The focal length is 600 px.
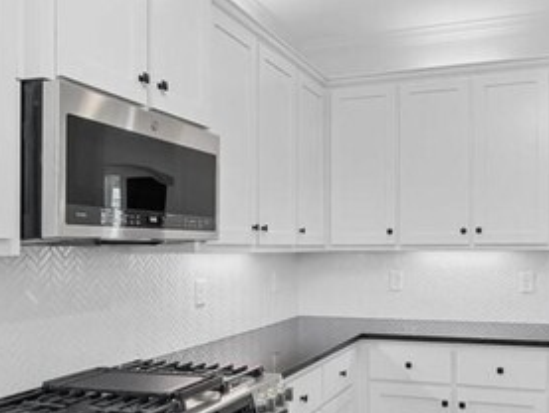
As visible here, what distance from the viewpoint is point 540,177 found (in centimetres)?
315

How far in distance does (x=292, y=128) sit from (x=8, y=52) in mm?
1833

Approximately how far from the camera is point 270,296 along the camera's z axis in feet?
11.8

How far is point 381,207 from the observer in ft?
11.6

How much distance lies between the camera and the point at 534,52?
351 cm

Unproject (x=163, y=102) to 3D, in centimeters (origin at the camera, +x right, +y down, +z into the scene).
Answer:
(-34, -33, 198)

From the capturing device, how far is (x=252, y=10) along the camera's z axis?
140 inches

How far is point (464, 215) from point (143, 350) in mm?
1884

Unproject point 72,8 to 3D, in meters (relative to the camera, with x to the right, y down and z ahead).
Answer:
(-0.51, -0.50, 1.64)

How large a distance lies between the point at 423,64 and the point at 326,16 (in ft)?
2.31

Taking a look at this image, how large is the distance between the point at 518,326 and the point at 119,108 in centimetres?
261

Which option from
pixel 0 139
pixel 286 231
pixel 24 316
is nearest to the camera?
pixel 0 139

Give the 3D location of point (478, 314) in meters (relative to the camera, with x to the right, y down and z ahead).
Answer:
(1.25, 0.66, 3.53)

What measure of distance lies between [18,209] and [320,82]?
7.67 feet

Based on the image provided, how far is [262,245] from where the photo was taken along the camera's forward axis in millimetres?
2860

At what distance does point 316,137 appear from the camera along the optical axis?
355 cm

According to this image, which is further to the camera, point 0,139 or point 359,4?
point 359,4

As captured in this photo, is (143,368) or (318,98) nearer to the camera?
(143,368)

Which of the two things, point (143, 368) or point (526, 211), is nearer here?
point (143, 368)

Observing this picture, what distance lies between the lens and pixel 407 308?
3.73 m

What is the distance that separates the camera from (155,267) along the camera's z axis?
2563 mm

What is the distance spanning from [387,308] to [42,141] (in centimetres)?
271

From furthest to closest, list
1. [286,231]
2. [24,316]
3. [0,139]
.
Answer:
1. [286,231]
2. [24,316]
3. [0,139]
